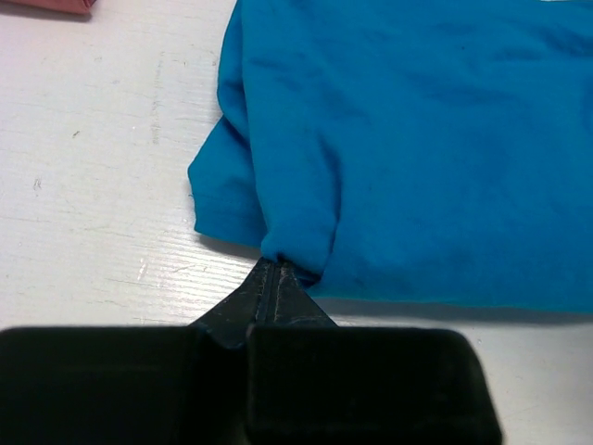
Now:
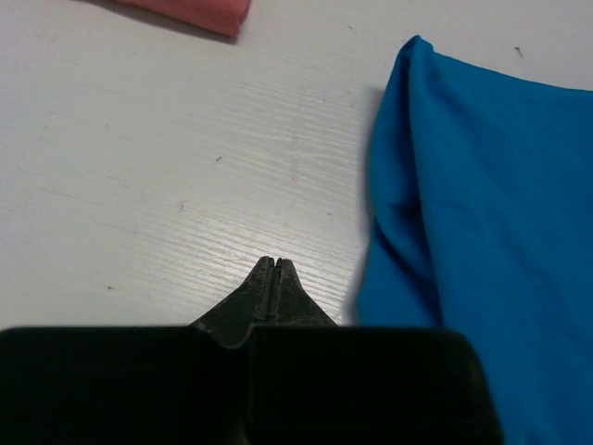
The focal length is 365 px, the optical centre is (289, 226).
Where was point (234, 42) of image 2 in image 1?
[88, 20]
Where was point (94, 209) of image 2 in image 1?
out of view
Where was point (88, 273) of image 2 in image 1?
out of view
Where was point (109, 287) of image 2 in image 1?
out of view
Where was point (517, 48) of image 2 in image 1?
out of view
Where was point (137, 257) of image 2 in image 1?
out of view
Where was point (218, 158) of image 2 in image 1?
[75, 133]
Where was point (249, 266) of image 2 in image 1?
[111, 232]
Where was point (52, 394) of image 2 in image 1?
on the gripper
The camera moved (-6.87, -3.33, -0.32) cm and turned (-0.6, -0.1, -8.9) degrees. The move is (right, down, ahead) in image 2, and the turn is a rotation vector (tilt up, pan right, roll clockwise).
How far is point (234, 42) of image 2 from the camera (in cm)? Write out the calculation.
Match in image 1: (88, 20)
Lens distortion: small
Corrected for the turn = (88, 20) rotated by (0.6, 0.1, 8.9) degrees = (122, -14)
Disparity in x = 122 - 234 = -112 px
Pixels from centre = 122 - 289 = -167 px
Depth = (focal length * move right - pixels from centre * move ahead) / disparity = (365 * (-6.87) - (-167) * (-0.32)) / (-112) = (-2507.55 - 53.44) / (-112) = -2560.99 / (-112) = 22.9 cm
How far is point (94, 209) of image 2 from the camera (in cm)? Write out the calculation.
Match in image 1: out of view, so can't triangulate
Depth by eye ~ 18.3 cm
